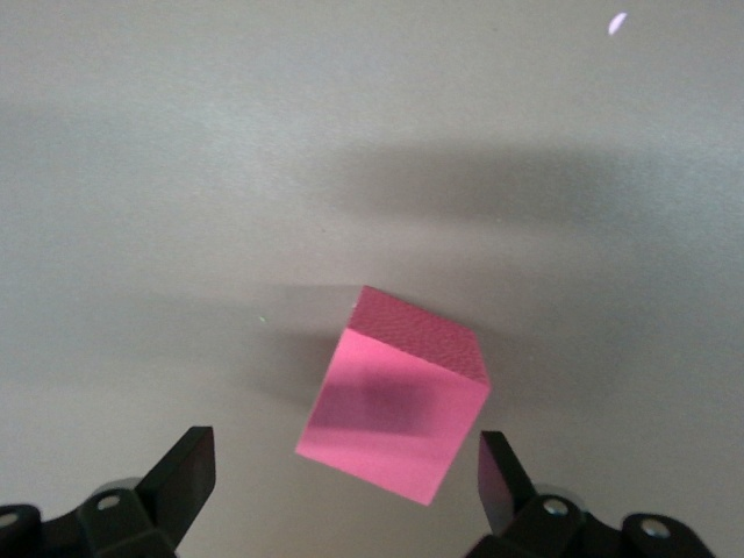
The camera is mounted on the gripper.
[request] How wide is the deep pink block from the gripper's point of view?
[reply] It's about 5.9 cm across.
[request] What depth does the camera see the deep pink block at?
[reply] 17.2 cm, roughly.
